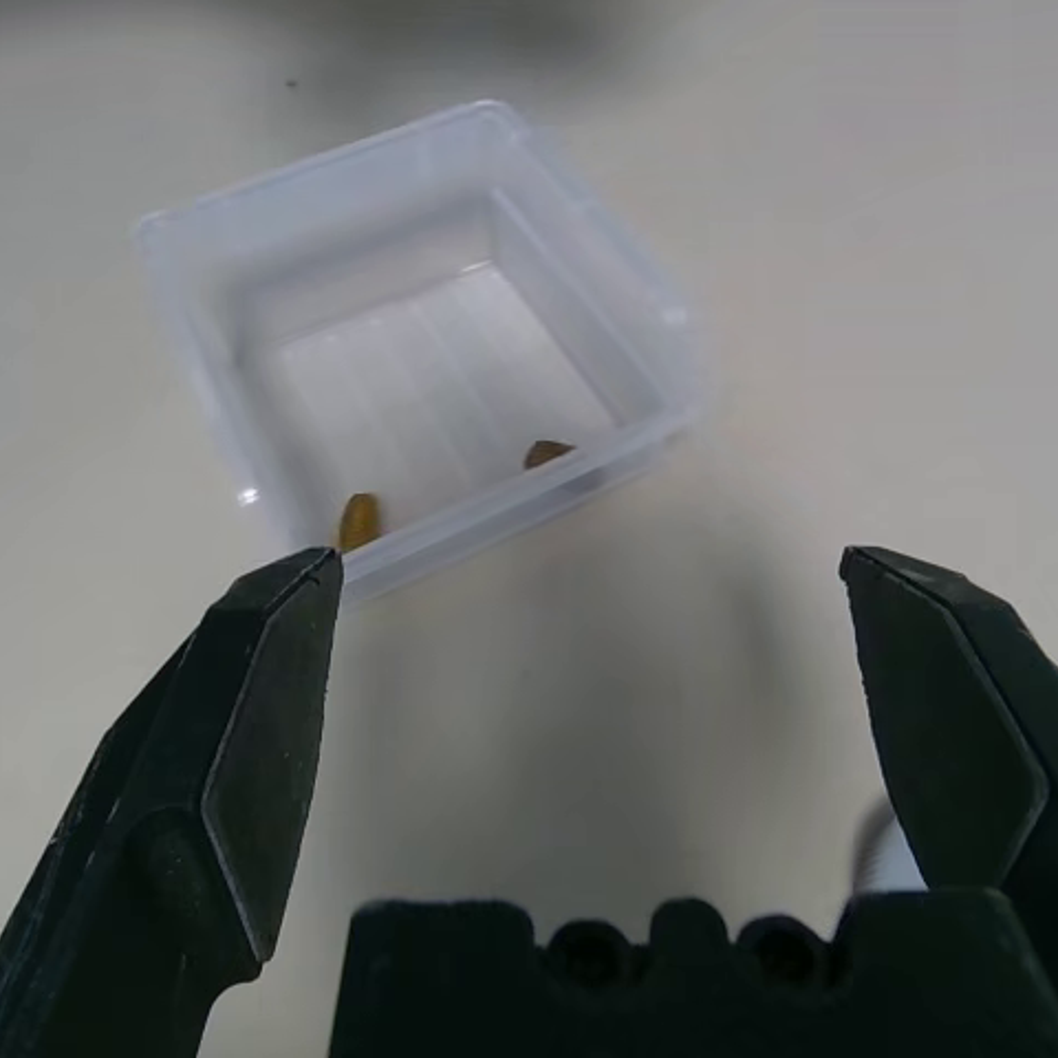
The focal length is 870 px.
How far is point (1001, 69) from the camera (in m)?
0.32
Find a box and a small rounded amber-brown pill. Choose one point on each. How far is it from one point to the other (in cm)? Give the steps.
Box: at (428, 386), depth ~ 24.0 cm
Small rounded amber-brown pill: at (362, 523), depth ~ 21.1 cm
Difference in the image plane ~ 4.0 cm
Depth difference = 24.0 - 21.1 = 2.9 cm
Distance = sqrt(difference in the image plane**2 + depth difference**2) = sqrt(4.0**2 + 2.9**2) = 4.9 cm
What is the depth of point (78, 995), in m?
0.06
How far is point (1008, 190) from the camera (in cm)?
27.6
